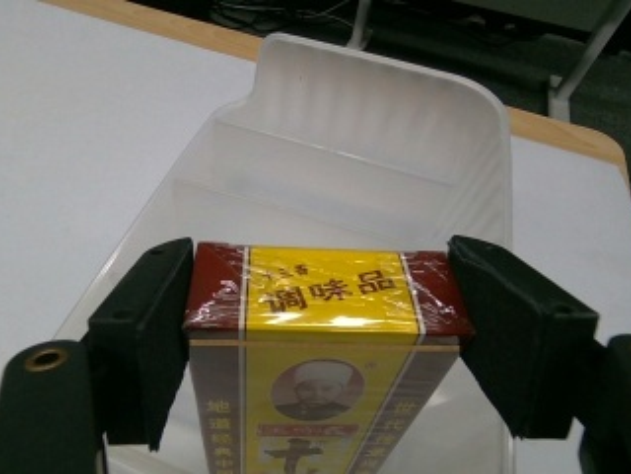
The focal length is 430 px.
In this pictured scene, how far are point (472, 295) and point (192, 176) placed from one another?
0.562ft

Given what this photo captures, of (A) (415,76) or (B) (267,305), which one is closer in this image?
(B) (267,305)

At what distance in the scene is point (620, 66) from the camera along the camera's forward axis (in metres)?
1.868

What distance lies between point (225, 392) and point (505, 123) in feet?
0.566

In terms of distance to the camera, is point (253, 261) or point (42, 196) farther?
point (42, 196)

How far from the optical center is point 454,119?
0.226 meters

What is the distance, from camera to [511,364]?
0.072 metres

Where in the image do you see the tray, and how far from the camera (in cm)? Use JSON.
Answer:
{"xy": [460, 127], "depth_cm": 22.6}

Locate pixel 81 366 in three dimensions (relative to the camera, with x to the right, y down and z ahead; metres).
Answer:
(-0.033, 0.018, 0.058)

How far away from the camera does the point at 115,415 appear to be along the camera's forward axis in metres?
0.063

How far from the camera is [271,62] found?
0.229 meters

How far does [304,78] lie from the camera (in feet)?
0.760

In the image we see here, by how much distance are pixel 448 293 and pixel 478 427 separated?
69mm

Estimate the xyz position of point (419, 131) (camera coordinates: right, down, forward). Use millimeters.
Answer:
(56, -57, 237)

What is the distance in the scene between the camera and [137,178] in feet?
0.884

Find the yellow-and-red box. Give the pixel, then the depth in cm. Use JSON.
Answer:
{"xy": [326, 297], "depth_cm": 7.8}

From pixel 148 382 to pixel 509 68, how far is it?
6.335ft

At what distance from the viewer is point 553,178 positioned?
0.323 metres

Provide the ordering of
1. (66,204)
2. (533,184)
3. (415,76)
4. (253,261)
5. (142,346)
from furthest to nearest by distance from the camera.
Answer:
(533,184), (66,204), (415,76), (253,261), (142,346)
